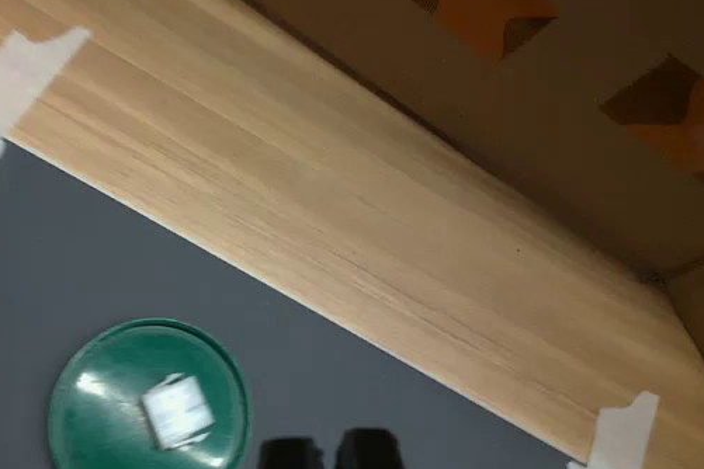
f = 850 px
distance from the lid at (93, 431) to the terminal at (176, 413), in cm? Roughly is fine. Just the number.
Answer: 4
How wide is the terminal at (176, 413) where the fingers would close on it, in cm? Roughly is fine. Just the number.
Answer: 3
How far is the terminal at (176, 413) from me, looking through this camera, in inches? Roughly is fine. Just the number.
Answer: 15
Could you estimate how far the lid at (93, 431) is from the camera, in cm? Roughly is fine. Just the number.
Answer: 38
